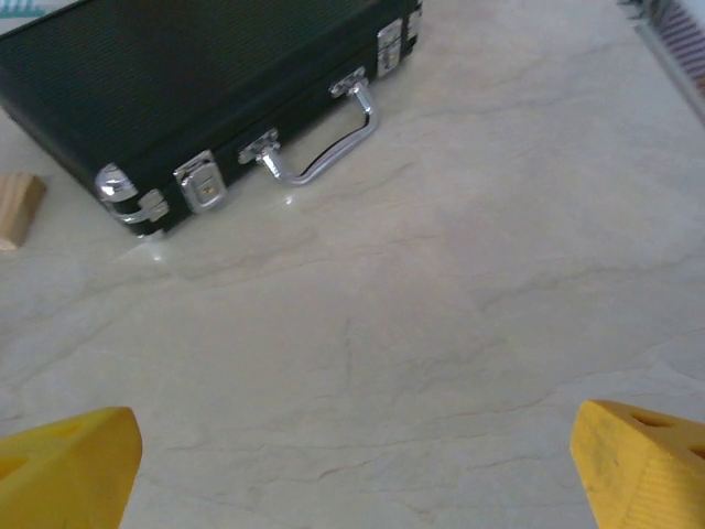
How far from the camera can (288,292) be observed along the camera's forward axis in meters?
0.276

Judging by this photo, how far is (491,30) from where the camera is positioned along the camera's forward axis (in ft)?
1.410

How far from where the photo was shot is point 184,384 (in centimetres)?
24.6

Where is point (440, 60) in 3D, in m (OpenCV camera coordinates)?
(0.087, -0.193, 0.404)

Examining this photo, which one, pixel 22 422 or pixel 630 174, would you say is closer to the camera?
pixel 22 422

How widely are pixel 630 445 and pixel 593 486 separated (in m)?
0.018

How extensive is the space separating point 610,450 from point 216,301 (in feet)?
0.769

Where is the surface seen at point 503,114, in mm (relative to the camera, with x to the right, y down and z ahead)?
(132, -128, 362)

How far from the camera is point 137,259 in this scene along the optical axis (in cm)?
29.2

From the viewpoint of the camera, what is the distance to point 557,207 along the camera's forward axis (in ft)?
1.011

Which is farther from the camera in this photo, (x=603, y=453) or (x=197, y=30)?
(x=197, y=30)

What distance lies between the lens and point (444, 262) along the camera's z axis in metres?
0.285

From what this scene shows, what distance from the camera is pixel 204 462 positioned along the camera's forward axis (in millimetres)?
224

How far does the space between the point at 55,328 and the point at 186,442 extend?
116 mm

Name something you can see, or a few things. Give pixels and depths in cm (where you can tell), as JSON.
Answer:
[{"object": "black case", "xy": [187, 88], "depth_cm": 28.6}, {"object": "small wooden block", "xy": [17, 209]}]

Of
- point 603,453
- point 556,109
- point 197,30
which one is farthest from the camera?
point 556,109

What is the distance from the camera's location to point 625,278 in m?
0.276

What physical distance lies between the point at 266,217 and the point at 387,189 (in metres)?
0.091
